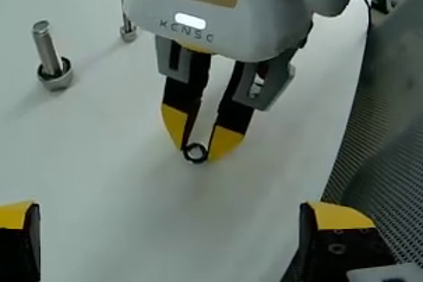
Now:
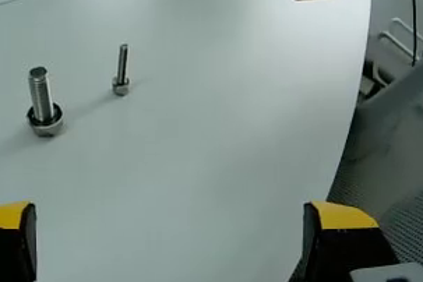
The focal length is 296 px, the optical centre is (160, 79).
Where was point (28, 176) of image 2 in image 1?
[43, 136]
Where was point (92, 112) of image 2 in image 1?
[102, 61]
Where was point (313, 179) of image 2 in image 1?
[333, 100]
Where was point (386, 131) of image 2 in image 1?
[401, 48]
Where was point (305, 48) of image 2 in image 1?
out of view
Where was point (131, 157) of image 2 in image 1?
[144, 96]
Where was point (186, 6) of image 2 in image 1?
out of view
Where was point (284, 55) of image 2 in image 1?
out of view
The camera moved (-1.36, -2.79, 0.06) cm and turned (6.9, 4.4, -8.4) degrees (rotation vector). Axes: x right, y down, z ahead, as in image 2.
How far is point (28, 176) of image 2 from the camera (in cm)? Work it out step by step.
Same point in image 1: (43, 136)
Lens distortion: too large to triangulate
Depth ≈ 23.1 cm
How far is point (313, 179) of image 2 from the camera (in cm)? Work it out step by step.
Same point in image 1: (333, 100)
Lens distortion: too large to triangulate
Depth ≈ 27.4 cm
